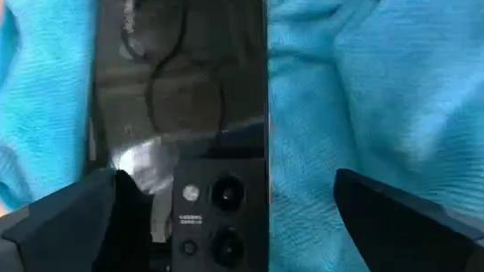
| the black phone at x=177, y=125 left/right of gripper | Left. |
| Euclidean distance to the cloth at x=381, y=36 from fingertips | 79 millimetres. |
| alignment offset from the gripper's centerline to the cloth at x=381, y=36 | 56 millimetres to the right, then 52 millimetres up. |
